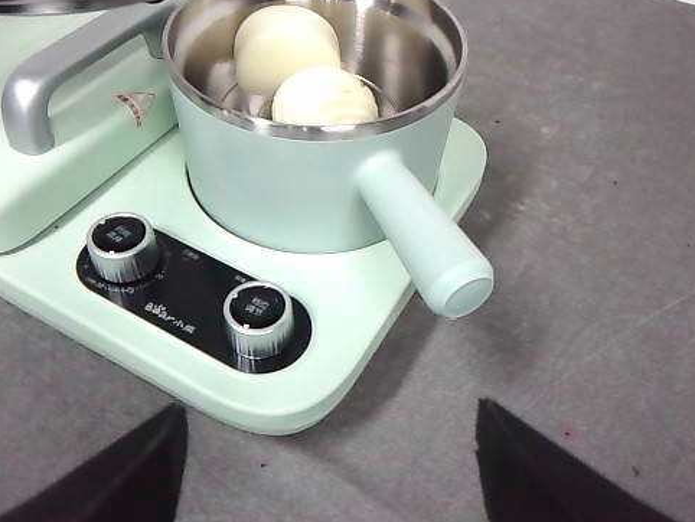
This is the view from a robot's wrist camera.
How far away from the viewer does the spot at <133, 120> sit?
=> 38.1 centimetres
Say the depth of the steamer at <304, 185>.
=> 31.5 centimetres
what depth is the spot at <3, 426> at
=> 33.8 centimetres
